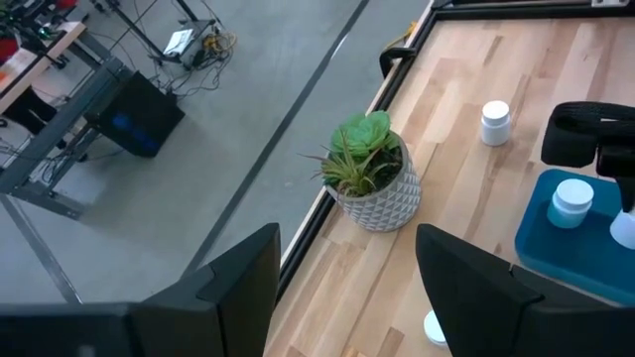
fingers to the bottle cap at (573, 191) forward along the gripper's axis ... 265 millimeters
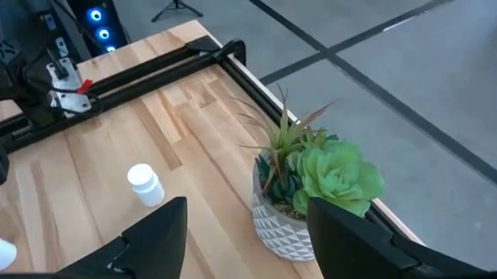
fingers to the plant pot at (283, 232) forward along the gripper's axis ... 193 millimeters
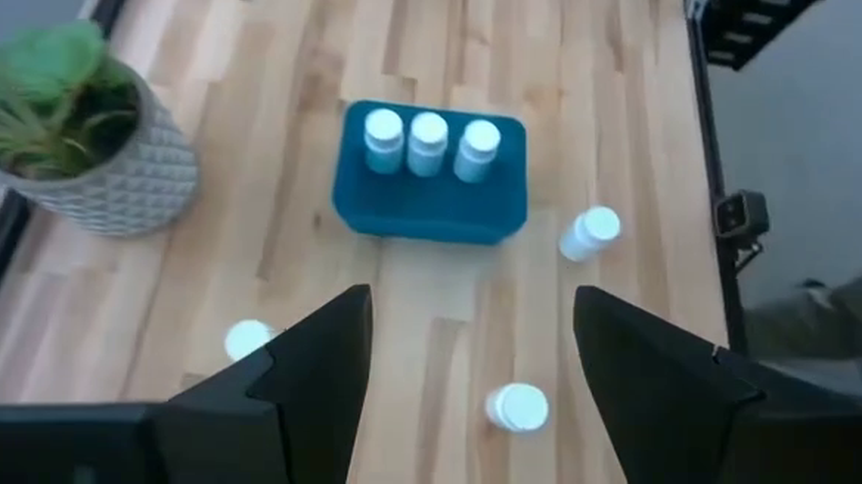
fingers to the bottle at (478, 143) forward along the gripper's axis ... 377 millimeters
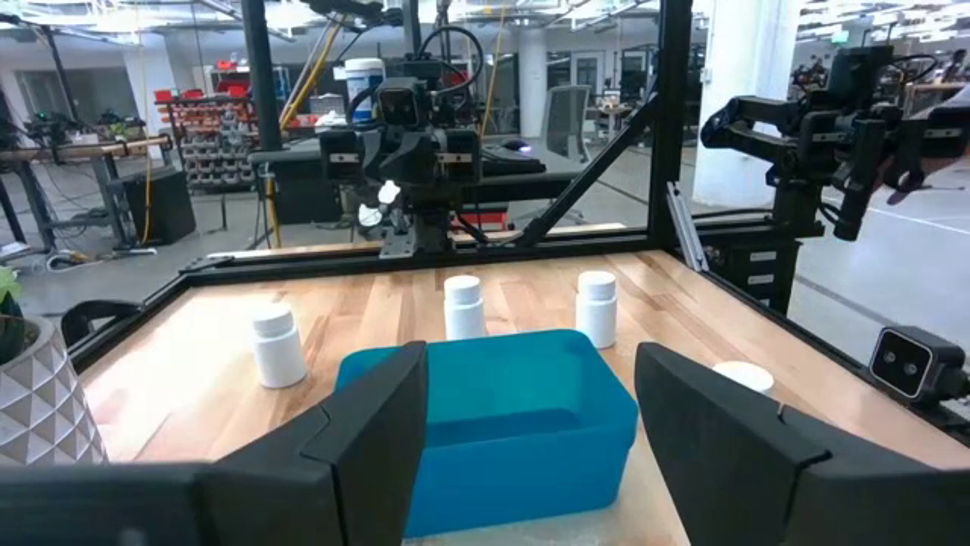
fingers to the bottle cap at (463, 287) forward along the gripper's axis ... 416 millimeters
